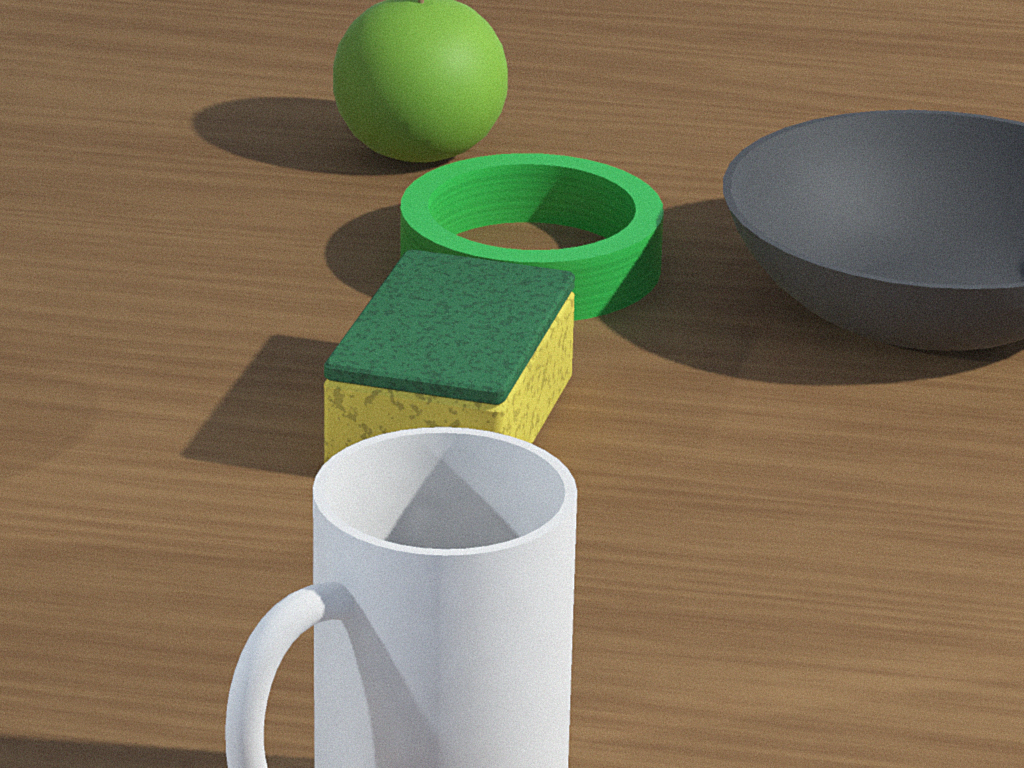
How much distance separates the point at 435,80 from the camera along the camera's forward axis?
4.460ft

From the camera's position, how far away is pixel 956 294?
120.6 cm

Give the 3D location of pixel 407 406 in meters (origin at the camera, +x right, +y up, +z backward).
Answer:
(-0.034, -0.007, -1.151)

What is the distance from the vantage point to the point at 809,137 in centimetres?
132.6

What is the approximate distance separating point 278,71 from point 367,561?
0.593 m

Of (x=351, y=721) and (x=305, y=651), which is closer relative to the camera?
(x=351, y=721)

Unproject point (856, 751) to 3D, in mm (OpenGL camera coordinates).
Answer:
(99, -106, -1031)

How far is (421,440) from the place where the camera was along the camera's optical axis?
3.169ft

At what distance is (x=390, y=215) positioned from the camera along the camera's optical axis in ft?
4.441

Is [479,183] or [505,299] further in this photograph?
[479,183]

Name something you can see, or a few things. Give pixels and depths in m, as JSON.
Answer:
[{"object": "bowl", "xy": [892, 223], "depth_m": 1.331}]

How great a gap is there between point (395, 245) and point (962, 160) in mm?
214

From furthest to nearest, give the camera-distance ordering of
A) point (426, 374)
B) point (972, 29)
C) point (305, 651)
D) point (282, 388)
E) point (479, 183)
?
1. point (972, 29)
2. point (479, 183)
3. point (282, 388)
4. point (426, 374)
5. point (305, 651)

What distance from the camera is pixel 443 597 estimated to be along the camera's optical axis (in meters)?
0.913

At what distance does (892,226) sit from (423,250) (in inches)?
7.08

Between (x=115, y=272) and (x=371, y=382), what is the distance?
0.187 m

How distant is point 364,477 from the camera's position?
0.962 metres

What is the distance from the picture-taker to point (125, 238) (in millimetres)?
1331
